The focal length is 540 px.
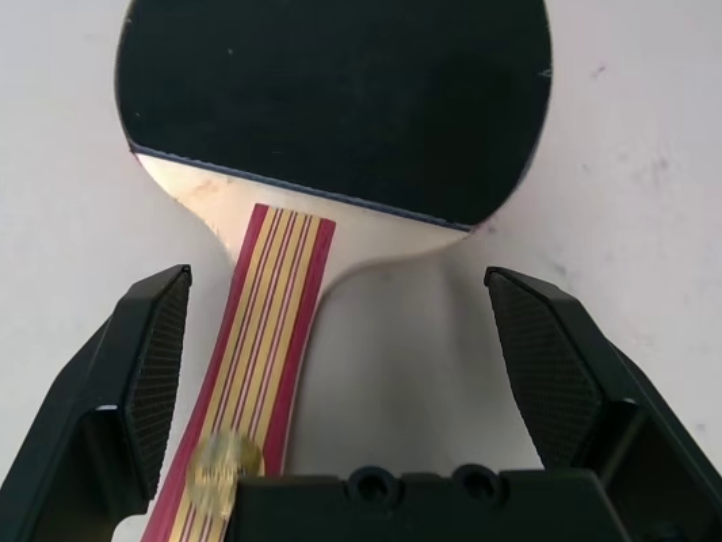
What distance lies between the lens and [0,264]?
0.153 metres

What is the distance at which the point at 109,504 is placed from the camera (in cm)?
8.3

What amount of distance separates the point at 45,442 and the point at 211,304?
0.287 feet

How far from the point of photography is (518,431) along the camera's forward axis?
158mm

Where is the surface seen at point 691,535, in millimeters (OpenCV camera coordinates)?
(44, 36, 75)

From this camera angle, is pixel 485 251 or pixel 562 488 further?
pixel 485 251

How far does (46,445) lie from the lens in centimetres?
6.9

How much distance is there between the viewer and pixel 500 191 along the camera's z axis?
15.1 centimetres

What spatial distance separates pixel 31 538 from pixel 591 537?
0.063m

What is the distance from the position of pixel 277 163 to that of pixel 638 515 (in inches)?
4.47

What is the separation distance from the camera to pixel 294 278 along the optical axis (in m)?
0.143

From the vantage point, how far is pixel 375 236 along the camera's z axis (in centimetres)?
15.0

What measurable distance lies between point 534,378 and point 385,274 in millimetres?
68

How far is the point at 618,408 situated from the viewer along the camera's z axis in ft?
0.279

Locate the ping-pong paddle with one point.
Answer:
(331, 76)

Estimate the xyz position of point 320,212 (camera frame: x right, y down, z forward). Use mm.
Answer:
(-11, -17, 149)

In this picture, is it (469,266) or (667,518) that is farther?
(469,266)

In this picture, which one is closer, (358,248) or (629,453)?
(629,453)
